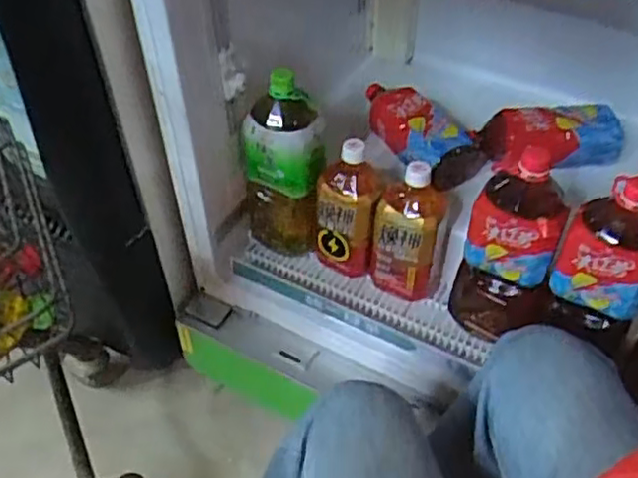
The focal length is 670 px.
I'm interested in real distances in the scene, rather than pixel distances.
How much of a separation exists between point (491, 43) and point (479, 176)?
0.721 ft

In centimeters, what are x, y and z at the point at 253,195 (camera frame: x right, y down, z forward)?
(-10.0, -6.7, 102.3)

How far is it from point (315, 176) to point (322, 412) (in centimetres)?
40.1

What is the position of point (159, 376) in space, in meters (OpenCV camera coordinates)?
(-0.286, 0.247, 1.211)

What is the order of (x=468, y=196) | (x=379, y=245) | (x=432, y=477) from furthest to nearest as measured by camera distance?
(x=468, y=196) → (x=379, y=245) → (x=432, y=477)

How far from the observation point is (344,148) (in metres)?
0.91

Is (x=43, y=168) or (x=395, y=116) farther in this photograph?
(x=395, y=116)

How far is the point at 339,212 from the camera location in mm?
960

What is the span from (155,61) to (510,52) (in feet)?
2.03

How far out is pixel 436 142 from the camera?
38.99 inches

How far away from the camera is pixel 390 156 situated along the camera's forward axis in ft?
3.38

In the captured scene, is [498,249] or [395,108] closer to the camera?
[498,249]

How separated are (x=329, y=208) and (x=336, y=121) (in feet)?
0.41

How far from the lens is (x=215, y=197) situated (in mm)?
1025

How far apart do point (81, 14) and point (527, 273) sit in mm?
585

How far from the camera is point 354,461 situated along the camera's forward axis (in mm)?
611

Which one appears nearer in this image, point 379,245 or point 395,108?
point 379,245

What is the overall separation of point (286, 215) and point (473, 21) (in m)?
0.41

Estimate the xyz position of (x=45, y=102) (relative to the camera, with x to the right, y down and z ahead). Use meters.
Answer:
(-0.309, -0.155, 0.764)

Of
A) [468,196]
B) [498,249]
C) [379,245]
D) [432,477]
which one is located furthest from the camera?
[468,196]

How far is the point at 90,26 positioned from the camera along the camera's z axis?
0.71m

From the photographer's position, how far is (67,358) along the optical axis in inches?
44.05

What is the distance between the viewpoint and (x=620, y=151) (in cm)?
107.6
